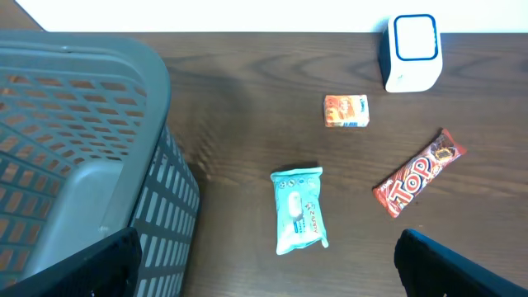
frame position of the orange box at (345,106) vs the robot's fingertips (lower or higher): higher
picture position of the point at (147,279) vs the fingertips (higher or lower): lower
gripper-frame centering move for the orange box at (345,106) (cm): right 14.1 and down 6.9
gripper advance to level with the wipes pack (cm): 23.0
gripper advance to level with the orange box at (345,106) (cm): 39.1
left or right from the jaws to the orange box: right
